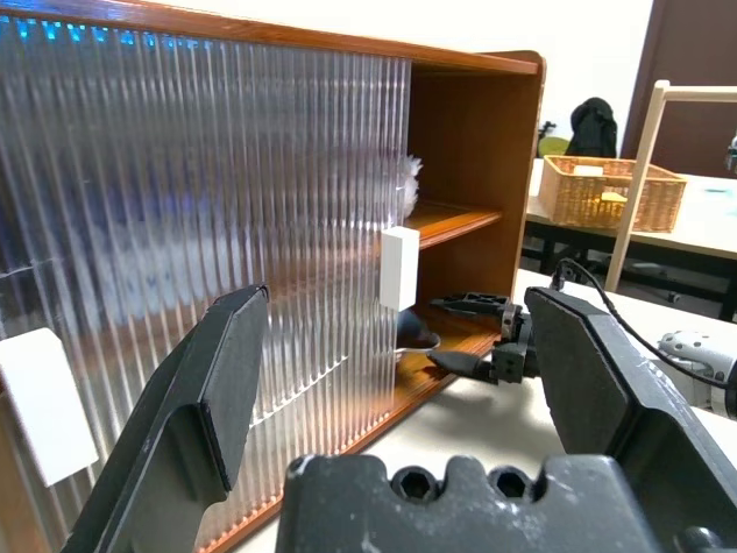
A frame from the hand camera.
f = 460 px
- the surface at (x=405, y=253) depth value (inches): 13
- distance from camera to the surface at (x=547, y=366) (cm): 10
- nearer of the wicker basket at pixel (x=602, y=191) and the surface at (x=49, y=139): surface at (x=49, y=139)
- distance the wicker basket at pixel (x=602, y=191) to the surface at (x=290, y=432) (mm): 908
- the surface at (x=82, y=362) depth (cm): 19
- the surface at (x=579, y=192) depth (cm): 99
